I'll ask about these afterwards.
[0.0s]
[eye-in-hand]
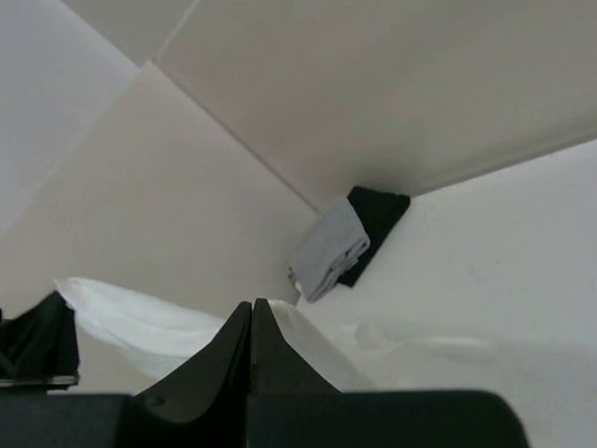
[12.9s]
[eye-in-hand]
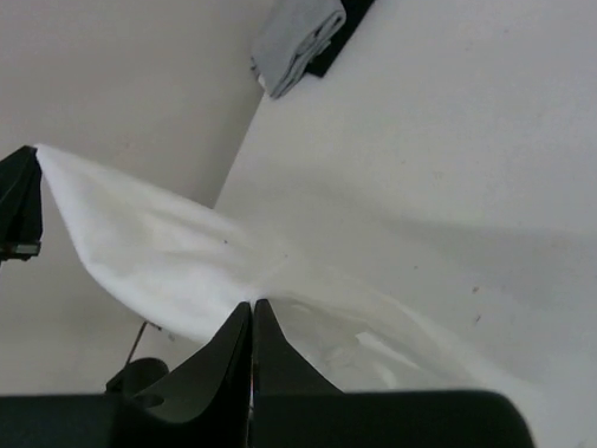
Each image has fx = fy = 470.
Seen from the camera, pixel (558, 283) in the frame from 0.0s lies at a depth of 0.591 m.
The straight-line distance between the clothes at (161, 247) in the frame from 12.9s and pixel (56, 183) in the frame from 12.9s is 0.086 m.
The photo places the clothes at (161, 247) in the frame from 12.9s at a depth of 0.229 m.
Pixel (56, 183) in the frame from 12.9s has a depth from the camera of 0.261 m.
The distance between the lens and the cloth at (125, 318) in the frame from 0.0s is 0.244 m.
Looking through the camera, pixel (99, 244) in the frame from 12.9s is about 0.237 m away.
